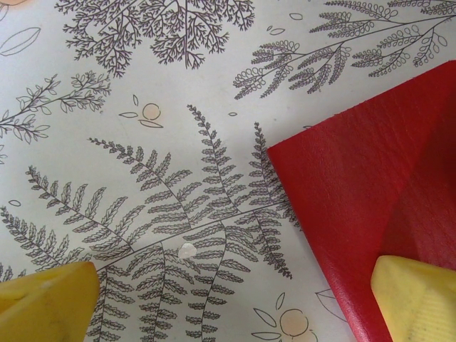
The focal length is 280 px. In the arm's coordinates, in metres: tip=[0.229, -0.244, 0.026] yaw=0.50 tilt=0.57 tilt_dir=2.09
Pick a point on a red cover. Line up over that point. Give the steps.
Red cover: at (368, 177)
Spot straight below the gripper: (236, 264)
Gap right in the picture ~ 0.047 m
Gap up in the picture ~ 0.031 m
Picture right, in the arm's axes = (cos(yaw), sin(yaw)) = (cos(0.50), sin(0.50)) = (0.878, 0.479)
Picture up, in the arm's axes = (-sin(yaw), cos(yaw)) = (-0.479, 0.878)
Move = gap right * picture right + gap up * picture up = 0.047 * (0.878, 0.479) + 0.031 * (-0.479, 0.878) = (0.026, 0.050) m
Goal = tip + move = (0.229, -0.244) + (0.026, 0.050) = (0.255, -0.194) m
Length of the move = sqrt(0.026**2 + 0.050**2) = 0.056 m
Lined up already (within 0.02 m)? 0.056 >= 0.02, so no
